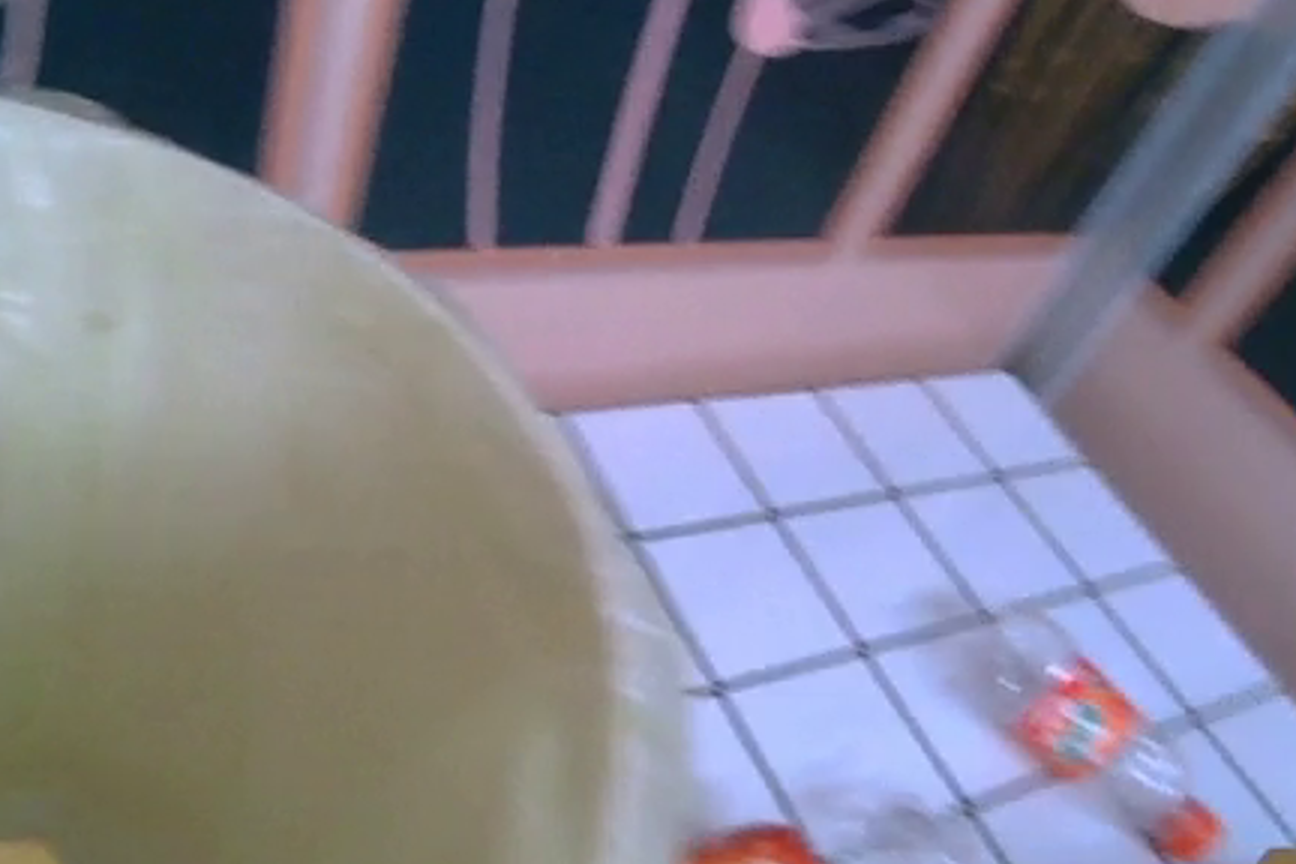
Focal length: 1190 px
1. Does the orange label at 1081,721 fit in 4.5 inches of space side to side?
yes
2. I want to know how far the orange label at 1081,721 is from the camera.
around 23.9 inches
